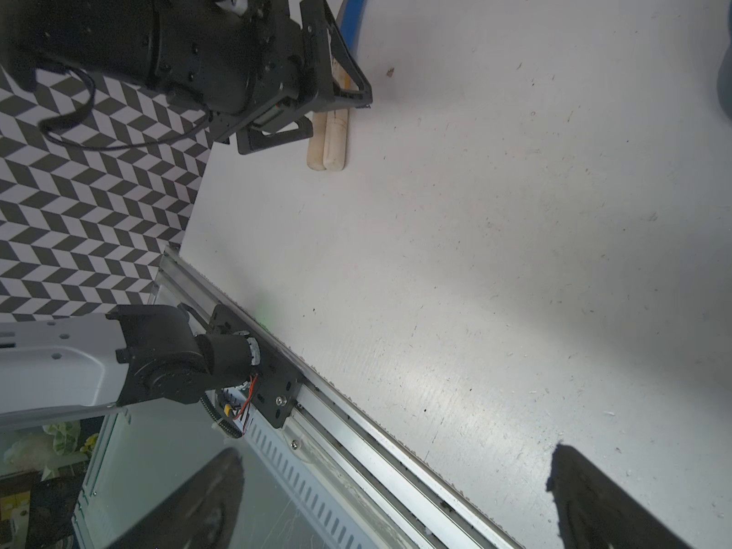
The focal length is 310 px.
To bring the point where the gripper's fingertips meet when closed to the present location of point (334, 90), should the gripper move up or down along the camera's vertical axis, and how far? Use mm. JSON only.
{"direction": "up", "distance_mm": 182}

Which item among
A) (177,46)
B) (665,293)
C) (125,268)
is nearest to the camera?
(177,46)

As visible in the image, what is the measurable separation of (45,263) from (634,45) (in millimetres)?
743

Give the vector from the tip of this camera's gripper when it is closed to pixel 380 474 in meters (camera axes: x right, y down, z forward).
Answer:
(0.009, 0.129, 0.202)

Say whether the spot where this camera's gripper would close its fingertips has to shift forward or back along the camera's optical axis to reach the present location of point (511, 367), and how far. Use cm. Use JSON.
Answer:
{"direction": "forward", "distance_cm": 15.9}

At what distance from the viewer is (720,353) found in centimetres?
19.3

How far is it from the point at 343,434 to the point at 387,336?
0.358 feet

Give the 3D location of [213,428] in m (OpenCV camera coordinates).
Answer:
(-0.212, 0.202, 0.425)

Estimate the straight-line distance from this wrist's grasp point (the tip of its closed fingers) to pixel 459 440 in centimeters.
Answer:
20.6

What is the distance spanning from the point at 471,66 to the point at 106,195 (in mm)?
542

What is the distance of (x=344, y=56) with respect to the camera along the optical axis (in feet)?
0.790

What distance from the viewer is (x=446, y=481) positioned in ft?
0.875

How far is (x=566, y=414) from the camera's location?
22.9cm

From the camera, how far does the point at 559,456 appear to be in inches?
3.30

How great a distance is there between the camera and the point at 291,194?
409 mm

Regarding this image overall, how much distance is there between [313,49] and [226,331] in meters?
0.347

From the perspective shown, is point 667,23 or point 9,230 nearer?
point 667,23

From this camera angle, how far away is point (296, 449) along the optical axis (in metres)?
0.343

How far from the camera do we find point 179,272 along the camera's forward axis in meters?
0.538

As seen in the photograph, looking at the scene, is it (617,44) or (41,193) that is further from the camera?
(41,193)

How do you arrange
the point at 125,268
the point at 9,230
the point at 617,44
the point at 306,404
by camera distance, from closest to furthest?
the point at 617,44, the point at 306,404, the point at 9,230, the point at 125,268

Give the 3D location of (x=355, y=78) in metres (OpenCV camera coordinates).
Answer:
(-0.008, -0.146, 0.250)

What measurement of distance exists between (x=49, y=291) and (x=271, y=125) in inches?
20.01

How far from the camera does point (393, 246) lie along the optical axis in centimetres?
32.0

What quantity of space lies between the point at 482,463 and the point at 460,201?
0.214 meters

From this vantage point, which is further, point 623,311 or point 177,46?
point 623,311

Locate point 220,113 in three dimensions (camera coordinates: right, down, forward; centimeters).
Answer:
(-11.5, -11.8, 24.6)
